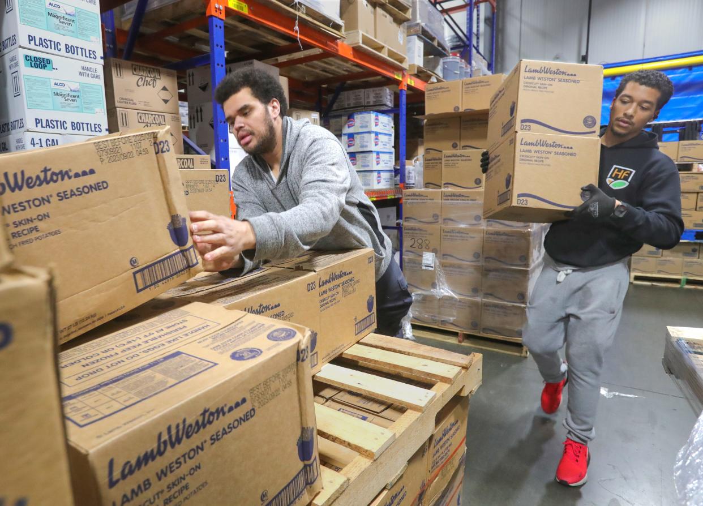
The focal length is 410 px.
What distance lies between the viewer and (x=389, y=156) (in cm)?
450

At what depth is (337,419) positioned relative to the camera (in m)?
1.15

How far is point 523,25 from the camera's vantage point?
28.8ft

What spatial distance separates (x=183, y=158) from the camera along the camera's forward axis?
7.34ft

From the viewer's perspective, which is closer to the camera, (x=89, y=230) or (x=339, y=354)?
(x=89, y=230)

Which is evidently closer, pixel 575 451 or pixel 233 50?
pixel 575 451

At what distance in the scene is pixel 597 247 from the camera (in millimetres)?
1995

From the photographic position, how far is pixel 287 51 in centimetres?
314

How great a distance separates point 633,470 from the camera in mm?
2092

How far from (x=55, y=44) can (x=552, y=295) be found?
258 cm

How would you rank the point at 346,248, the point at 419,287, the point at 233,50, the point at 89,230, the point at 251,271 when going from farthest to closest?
1. the point at 419,287
2. the point at 233,50
3. the point at 346,248
4. the point at 251,271
5. the point at 89,230

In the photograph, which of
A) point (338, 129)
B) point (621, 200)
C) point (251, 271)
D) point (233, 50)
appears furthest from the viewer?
point (338, 129)

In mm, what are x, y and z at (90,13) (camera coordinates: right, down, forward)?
(-1150, -1055, 1801)

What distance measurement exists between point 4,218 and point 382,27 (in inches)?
151

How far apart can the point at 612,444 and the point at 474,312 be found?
62.7 inches

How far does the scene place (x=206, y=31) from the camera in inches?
110

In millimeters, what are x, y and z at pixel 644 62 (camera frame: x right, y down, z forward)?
(5027, -3262, 7008)

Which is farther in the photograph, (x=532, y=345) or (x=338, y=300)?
(x=532, y=345)

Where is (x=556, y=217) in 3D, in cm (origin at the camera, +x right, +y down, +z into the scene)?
(104, -18, 208)

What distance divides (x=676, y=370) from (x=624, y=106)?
1303 millimetres

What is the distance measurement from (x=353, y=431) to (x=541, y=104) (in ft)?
5.24

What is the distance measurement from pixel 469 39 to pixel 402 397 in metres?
7.06

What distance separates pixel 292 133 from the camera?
1.62 meters
